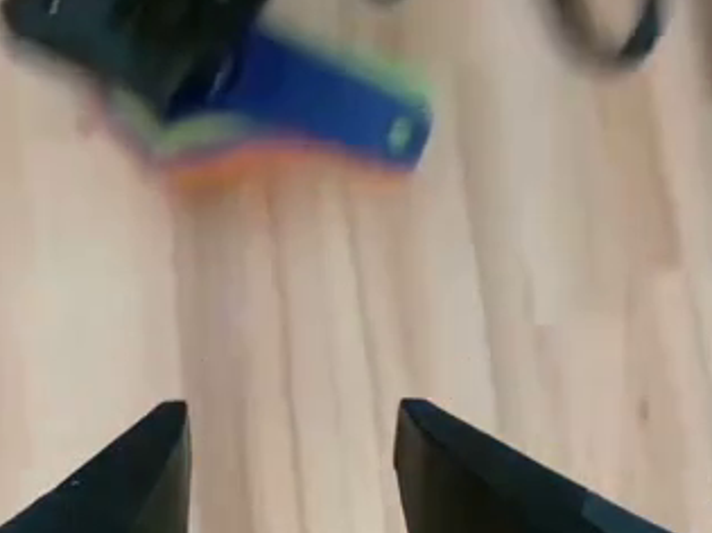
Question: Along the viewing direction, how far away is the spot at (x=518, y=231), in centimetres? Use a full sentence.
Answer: The spot at (x=518, y=231) has a depth from the camera of 36.5 cm.

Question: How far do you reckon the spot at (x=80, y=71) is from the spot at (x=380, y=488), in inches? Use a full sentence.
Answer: The Euclidean distance from the spot at (x=80, y=71) to the spot at (x=380, y=488) measures 9.1 in.

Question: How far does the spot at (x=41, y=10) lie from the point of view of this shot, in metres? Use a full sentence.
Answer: The spot at (x=41, y=10) is at a depth of 0.201 m.

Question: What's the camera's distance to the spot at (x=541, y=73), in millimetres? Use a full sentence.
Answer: The z-distance from the camera to the spot at (x=541, y=73) is 374 mm.

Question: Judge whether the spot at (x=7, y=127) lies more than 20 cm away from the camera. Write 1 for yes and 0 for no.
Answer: 1

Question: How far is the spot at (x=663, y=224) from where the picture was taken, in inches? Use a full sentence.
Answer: The distance from the camera to the spot at (x=663, y=224) is 14.6 in.

